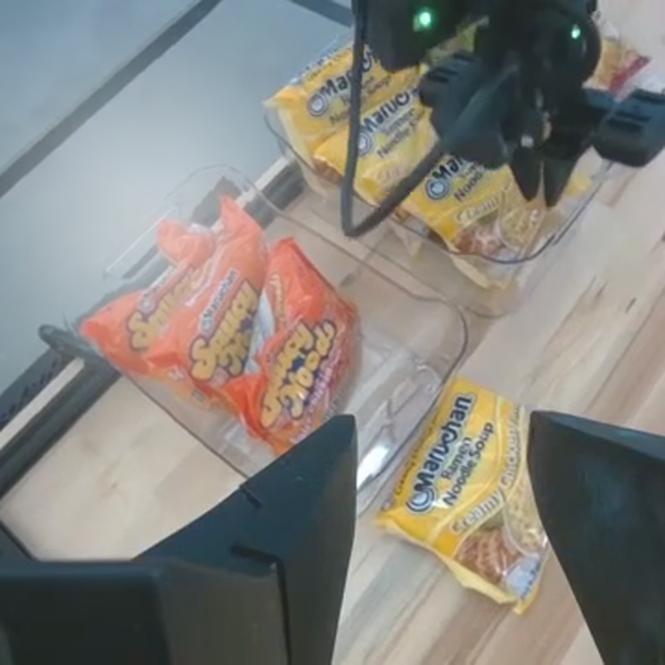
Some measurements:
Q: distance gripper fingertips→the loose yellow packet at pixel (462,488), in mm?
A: My estimate: 302 mm.
